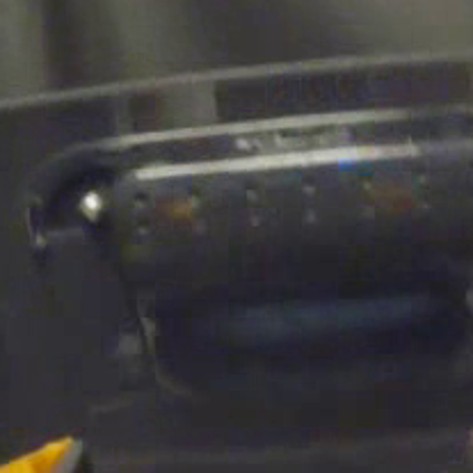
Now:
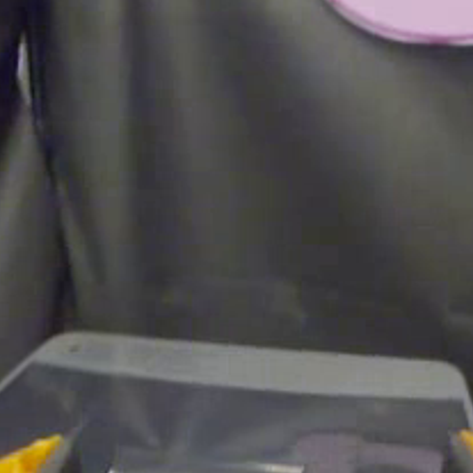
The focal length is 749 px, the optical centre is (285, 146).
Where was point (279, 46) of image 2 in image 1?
out of view
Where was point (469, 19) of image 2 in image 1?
out of view
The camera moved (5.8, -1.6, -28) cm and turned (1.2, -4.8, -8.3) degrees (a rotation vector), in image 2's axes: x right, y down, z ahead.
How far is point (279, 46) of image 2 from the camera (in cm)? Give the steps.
In image 1: out of view, so can't triangulate
Depth ≈ 73.7 cm
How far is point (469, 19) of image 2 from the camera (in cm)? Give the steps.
In image 1: out of view, so can't triangulate
Depth ≈ 69.9 cm
